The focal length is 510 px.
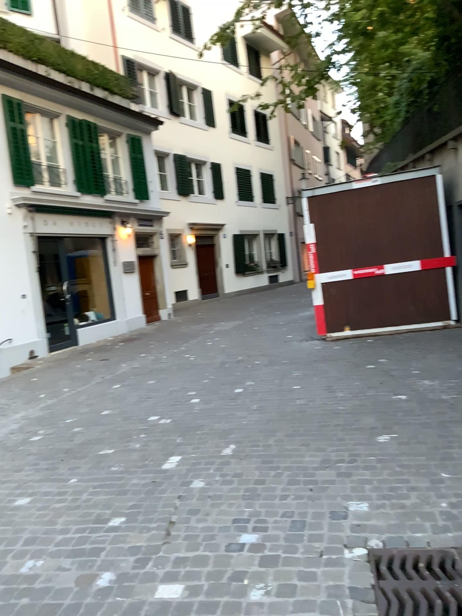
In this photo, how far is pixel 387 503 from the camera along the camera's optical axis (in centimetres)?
278

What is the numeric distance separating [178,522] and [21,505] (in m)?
1.16

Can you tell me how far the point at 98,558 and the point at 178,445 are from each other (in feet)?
5.12

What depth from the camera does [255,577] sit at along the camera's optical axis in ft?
7.46

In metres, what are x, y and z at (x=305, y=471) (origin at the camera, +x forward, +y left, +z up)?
(3.30, -0.49, -1.10)

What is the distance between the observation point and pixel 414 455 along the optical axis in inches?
131

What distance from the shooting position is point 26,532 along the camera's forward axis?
294cm

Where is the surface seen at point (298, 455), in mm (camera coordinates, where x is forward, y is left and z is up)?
(3600, -481, -1078)

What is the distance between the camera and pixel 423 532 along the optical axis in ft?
8.19

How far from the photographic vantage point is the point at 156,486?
335cm

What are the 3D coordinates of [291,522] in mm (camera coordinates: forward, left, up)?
(2695, -322, -1162)

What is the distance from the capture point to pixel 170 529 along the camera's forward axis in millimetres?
2770

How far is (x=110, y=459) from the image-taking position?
397 cm

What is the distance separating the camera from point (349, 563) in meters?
2.30
